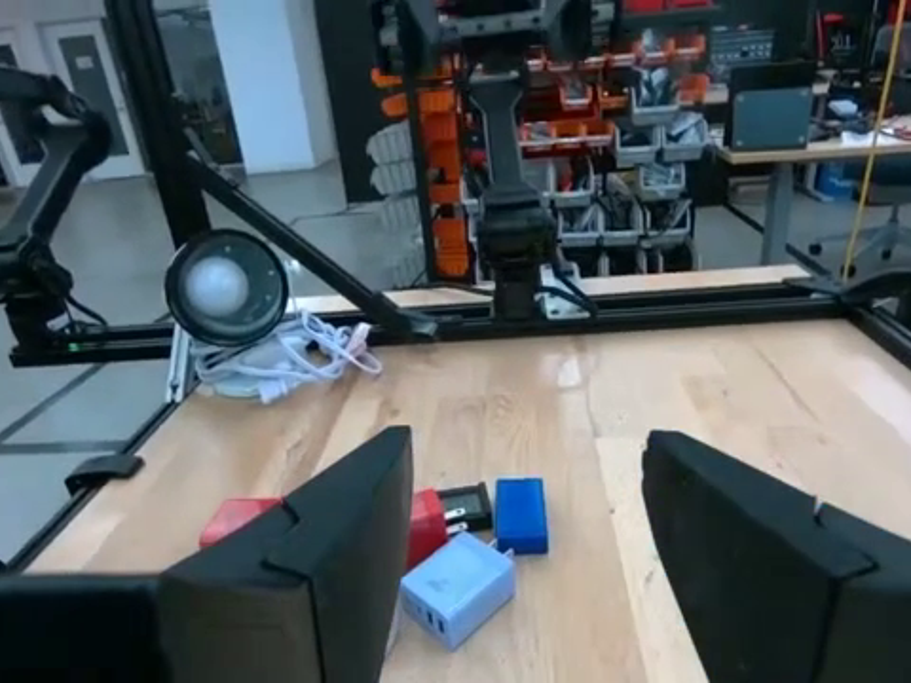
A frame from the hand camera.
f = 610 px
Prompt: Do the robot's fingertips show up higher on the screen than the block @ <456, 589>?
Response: yes

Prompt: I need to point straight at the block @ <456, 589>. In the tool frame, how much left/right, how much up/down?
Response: left by 1.6 cm, down by 20.0 cm

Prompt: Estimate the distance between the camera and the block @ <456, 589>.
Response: 35.1 cm

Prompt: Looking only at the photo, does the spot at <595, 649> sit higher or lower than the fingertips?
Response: lower

